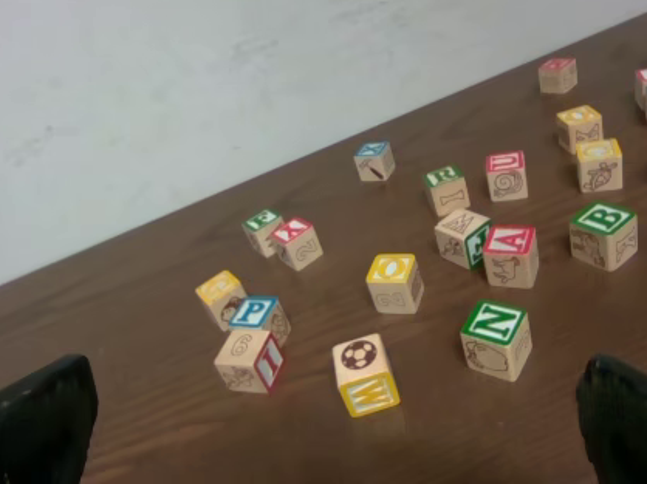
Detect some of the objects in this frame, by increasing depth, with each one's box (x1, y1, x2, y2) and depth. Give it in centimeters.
wooden alphabet block: [460, 302, 532, 382]; 27.2 cm
wooden alphabet block: [331, 334, 401, 418]; 28.2 cm
wooden alphabet block: [570, 203, 639, 272]; 31.1 cm
wooden alphabet block: [214, 329, 283, 394]; 31.5 cm
wooden alphabet block: [483, 226, 539, 289]; 32.3 cm
wooden alphabet block: [367, 254, 424, 314]; 33.7 cm
wooden alphabet block: [435, 209, 491, 269]; 35.4 cm
wooden alphabet block: [577, 139, 622, 193]; 38.1 cm
wooden alphabet block: [197, 271, 246, 331]; 38.5 cm
wooden alphabet block: [486, 152, 528, 203]; 41.0 cm
wooden alphabet block: [424, 165, 471, 216]; 42.1 cm
wooden alphabet block: [272, 218, 324, 271]; 42.4 cm
wooden alphabet block: [557, 105, 604, 153]; 43.6 cm
wooden alphabet block: [354, 142, 396, 182]; 51.3 cm
wooden alphabet block: [539, 59, 577, 94]; 55.4 cm

